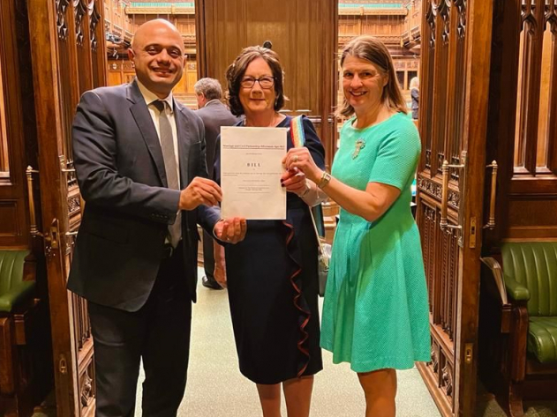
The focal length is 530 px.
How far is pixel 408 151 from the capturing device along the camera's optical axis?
5.79ft

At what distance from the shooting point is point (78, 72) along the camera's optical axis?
2.75 metres

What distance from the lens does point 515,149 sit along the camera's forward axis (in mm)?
3232

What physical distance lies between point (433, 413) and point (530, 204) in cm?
130

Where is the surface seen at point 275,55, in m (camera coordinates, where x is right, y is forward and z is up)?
(-0.01, 2.01, 0.58)

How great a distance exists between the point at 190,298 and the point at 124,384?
1.22 feet

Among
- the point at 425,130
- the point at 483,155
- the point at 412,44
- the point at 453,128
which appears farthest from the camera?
the point at 412,44

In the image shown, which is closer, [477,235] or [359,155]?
[359,155]

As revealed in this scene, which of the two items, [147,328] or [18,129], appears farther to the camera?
[18,129]

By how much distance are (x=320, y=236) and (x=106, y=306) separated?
0.86m

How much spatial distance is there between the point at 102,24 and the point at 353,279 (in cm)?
224

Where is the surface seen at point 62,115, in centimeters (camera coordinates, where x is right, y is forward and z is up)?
(-99, 241, 43)

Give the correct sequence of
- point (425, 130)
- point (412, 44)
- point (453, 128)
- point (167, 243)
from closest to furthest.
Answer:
point (167, 243) < point (453, 128) < point (425, 130) < point (412, 44)

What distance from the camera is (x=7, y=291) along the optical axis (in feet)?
8.93

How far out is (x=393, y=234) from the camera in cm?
184

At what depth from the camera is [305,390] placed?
220cm

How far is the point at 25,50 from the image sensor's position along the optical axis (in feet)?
8.94

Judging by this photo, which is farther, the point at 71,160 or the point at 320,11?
the point at 320,11

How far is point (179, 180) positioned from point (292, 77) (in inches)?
149

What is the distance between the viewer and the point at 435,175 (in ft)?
10.5

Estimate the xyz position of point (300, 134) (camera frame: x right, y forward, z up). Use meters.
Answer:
(0.08, 2.00, 0.28)

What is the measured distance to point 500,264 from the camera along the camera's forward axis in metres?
2.99

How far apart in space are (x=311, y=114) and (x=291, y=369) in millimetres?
3727
